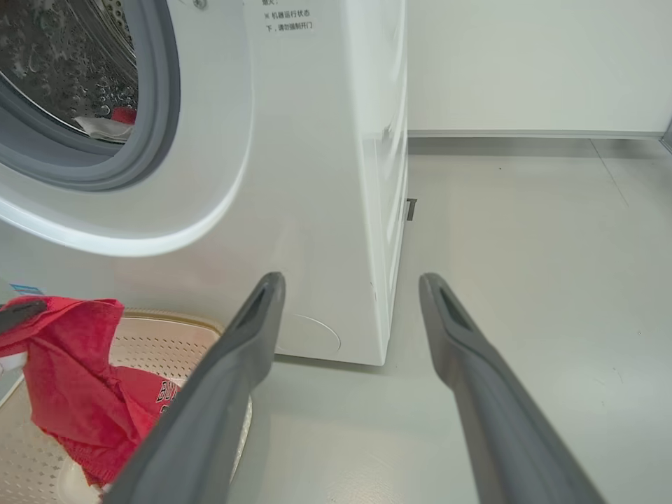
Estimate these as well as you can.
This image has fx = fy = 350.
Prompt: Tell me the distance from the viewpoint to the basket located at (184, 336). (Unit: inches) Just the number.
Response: 16.5

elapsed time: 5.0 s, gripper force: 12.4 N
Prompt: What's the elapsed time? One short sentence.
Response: The elapsed time is 5.0 s.

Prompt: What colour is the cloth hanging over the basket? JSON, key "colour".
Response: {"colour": "red"}

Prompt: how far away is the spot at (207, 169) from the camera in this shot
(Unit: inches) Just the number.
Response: 11.5

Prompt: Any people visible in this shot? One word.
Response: No

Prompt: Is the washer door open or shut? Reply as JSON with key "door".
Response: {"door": "open"}

